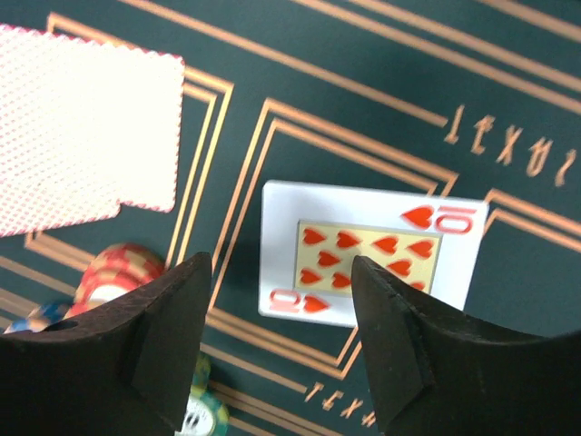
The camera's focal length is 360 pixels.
**Question:** I'm trying to figure out if the surface at column 229, row 236 or the felt at column 363, row 109 is closer to the camera. Which?
**Answer:** the felt at column 363, row 109

**Question:** Which lies at the greater depth: the face-down card at column 81, row 137 or the surface at column 392, row 130?
**Answer:** the face-down card at column 81, row 137

**Question:** I need the actual distance from the felt at column 363, row 109 to the surface at column 392, row 130, not the on-screen one. In meters, please.
**Answer:** 0.013m

**Question:** How far is the surface at column 282, row 133 from where the picture was taken, in meters?
**Answer:** 0.139m

